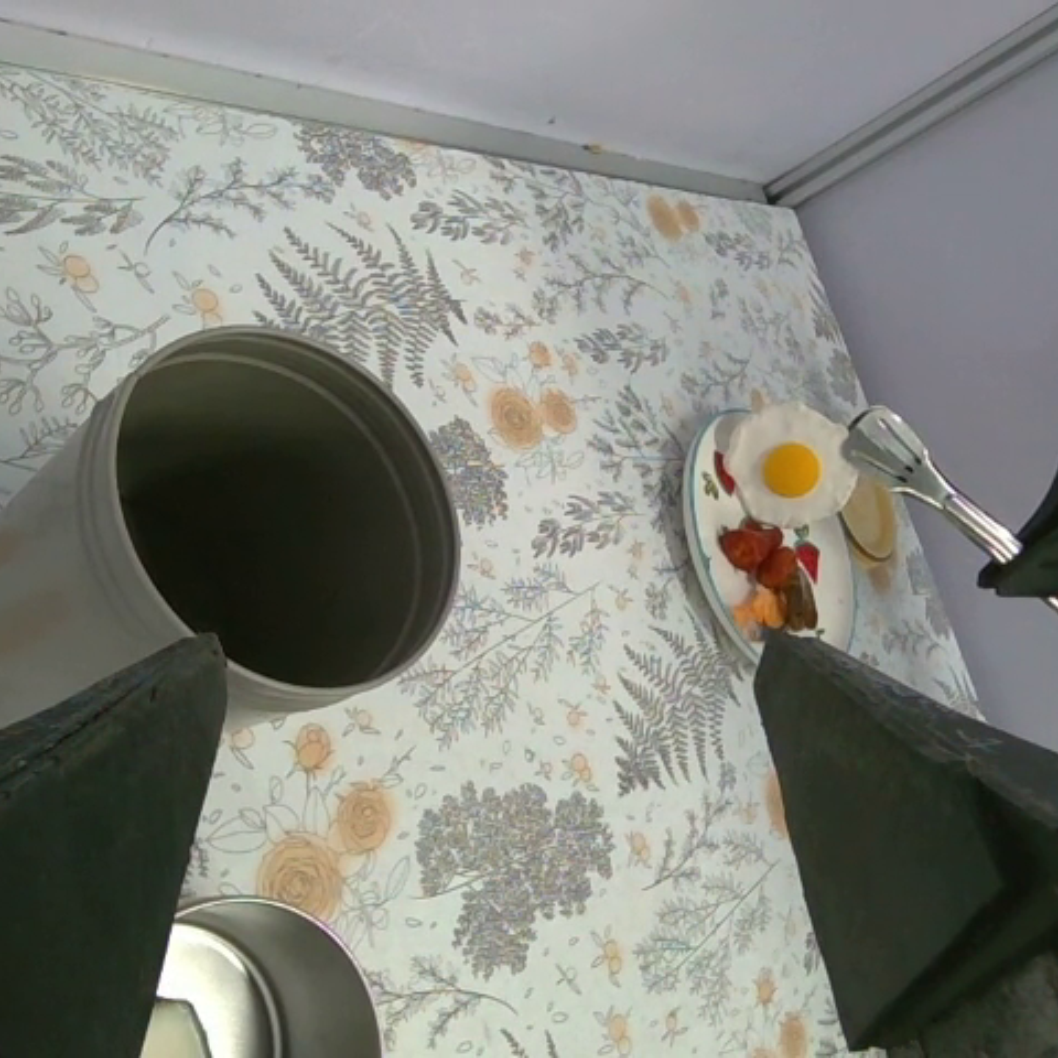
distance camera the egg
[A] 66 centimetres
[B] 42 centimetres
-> A
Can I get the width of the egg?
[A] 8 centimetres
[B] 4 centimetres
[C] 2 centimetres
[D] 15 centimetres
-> A
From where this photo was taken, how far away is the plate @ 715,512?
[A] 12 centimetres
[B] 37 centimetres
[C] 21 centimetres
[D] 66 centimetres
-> D
